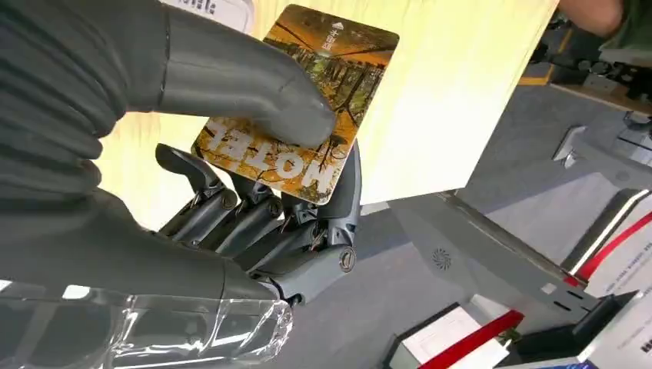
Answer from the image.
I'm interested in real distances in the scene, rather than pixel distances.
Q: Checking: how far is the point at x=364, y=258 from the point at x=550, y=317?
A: 1.269 metres
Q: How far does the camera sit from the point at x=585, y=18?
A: 0.618 metres
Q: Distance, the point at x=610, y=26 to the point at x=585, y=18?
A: 0.047 metres
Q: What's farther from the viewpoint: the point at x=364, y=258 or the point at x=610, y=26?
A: the point at x=364, y=258
